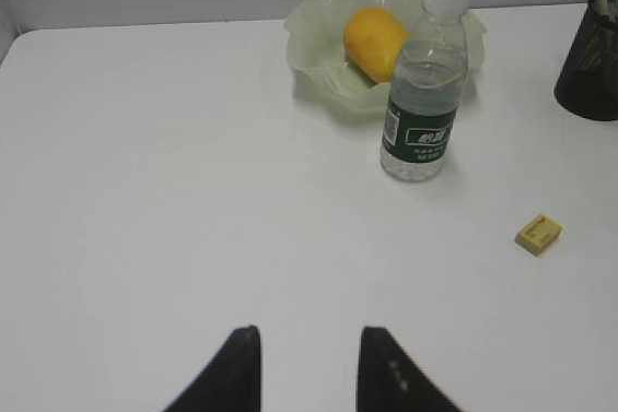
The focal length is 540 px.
From the tips of the fingers, how far forward along the approach axis is the bottle at x=431, y=69? Reply in plain English.
Something like 32.8 cm.
From the tips of the fingers, how far forward along the approach axis is the yellow eraser at x=543, y=230? Reply in plain English.
30.8 cm or so.
What is the two-direction offset between the gripper axis and the bottle at x=431, y=69? Reply in plain English.
Move the gripper 9.8 cm to the right and 3.7 cm up.
How far should you strafe to line up with the yellow eraser at x=543, y=230? Reply in plain English.
It's 19.4 cm to the right.
